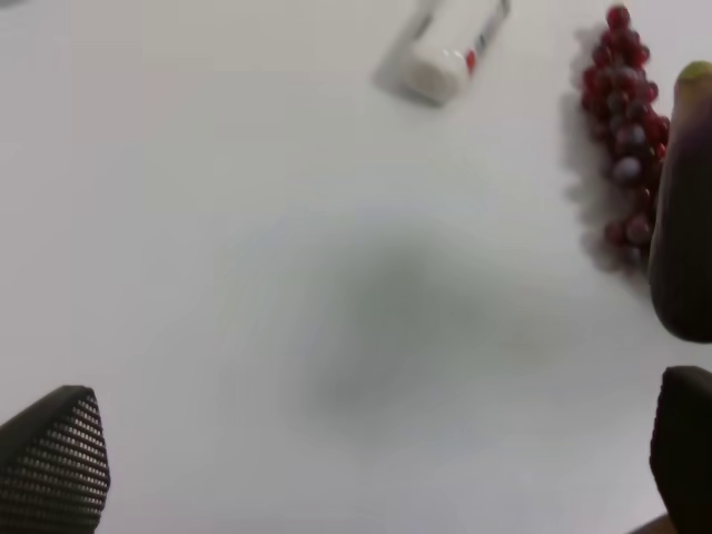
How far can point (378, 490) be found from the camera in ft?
1.45

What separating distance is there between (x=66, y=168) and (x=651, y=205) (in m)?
0.44

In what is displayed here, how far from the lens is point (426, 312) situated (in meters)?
0.50

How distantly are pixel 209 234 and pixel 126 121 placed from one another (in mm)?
123

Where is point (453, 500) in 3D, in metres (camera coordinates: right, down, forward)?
(0.061, 0.150, 0.442)

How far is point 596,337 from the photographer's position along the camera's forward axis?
1.619ft

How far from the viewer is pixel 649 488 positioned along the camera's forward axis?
1.484ft

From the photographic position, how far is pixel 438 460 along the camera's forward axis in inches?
17.82

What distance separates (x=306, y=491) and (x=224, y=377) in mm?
95

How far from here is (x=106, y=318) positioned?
482 mm

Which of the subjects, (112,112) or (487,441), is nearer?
(487,441)

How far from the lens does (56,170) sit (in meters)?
0.53

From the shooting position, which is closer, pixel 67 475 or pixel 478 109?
pixel 67 475

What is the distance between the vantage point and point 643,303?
506mm

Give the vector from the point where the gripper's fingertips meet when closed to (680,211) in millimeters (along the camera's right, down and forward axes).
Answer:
(130, -51, 165)

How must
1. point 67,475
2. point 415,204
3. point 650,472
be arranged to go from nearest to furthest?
point 67,475, point 650,472, point 415,204

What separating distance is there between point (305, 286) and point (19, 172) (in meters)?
0.24

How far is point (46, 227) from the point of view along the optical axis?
0.51 m

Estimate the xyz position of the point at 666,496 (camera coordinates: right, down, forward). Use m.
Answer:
(0.053, 0.039, 0.117)

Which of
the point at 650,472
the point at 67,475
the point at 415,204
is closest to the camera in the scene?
the point at 67,475

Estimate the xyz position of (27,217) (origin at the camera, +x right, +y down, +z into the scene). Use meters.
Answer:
(-0.247, -0.038, 0.510)

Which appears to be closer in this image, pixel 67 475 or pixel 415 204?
pixel 67 475

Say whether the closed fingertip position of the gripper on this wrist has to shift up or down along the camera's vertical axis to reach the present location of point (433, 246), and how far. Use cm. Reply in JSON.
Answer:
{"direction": "up", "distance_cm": 4.5}

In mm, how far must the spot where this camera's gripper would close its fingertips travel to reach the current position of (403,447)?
348

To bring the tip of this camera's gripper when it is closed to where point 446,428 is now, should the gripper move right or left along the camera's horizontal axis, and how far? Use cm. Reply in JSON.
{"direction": "right", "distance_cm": 5.5}

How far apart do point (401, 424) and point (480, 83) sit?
299mm

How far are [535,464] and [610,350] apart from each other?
0.332ft
